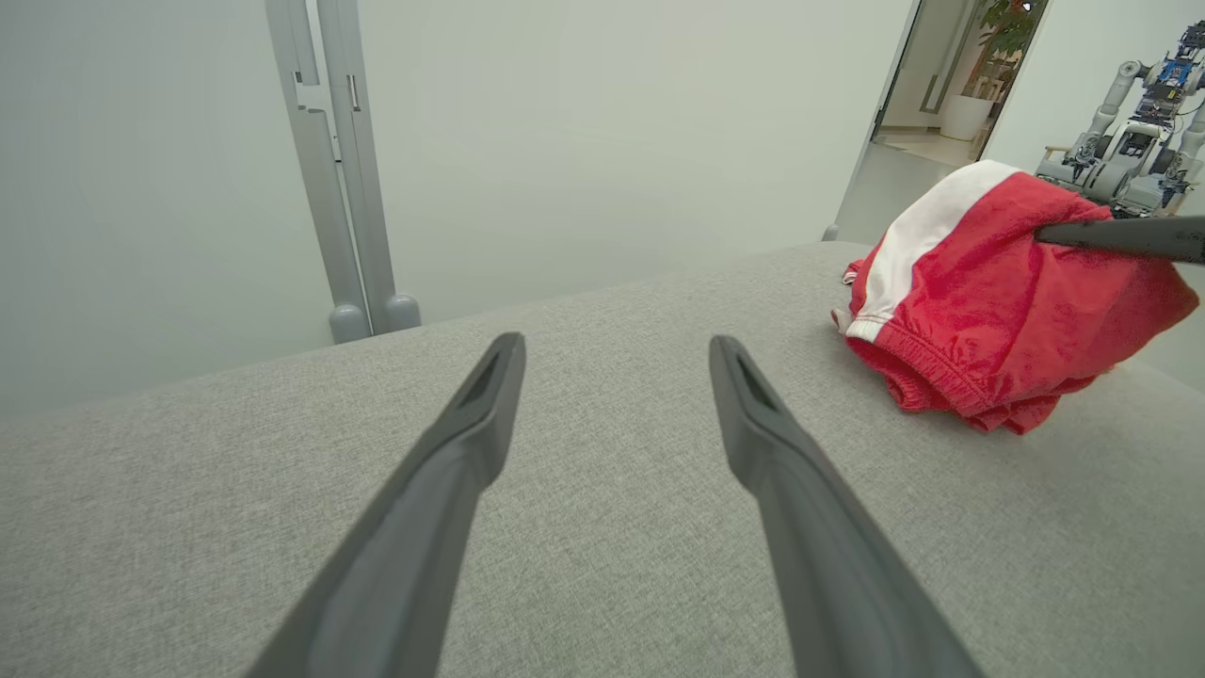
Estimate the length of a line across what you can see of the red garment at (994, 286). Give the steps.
Actual span ≈ 15.2 cm
Edges: (921, 197), (1079, 389)
Span in pixels = √((1079 − 921)² + (389 − 197)²) = 249 px
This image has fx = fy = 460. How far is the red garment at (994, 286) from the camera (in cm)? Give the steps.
Depth = focal length × actual span ÷ span in pixels = 460 × 15.2 ÷ 249 = 28.1 cm
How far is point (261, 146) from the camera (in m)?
0.46
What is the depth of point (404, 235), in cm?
57.7
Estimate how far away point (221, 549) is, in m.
0.18
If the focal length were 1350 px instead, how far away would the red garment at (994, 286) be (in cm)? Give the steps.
Depth = focal length × actual span ÷ span in pixels = 1350 × 15.2 ÷ 249 = 82.4 cm
